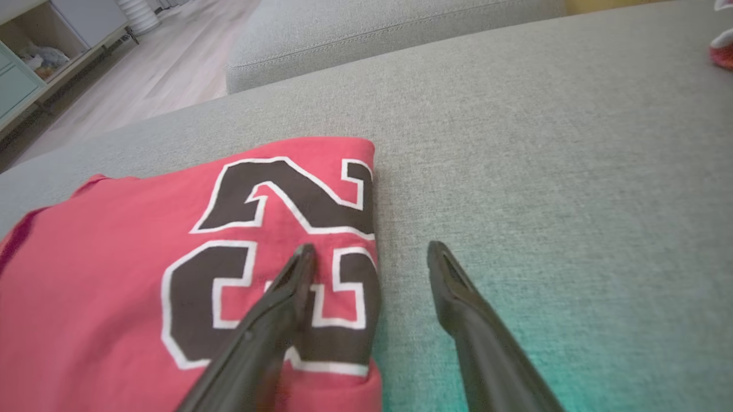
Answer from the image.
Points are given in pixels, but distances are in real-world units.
point <449, 55> → point <665, 69> length: 14 centimetres
distance from camera to point <54, 298>: 10 centimetres
range to point <677, 253>: 10 centimetres
estimated depth of point <376, 209>: 14 centimetres
point <449, 55> camera depth: 22 centimetres
distance camera to point <132, 112>: 135 centimetres
estimated depth of point <633, 257>: 10 centimetres
